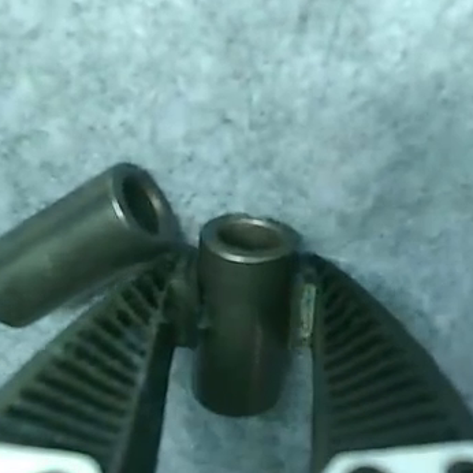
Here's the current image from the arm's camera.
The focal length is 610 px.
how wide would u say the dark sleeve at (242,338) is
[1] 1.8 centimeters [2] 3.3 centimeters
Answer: [1]
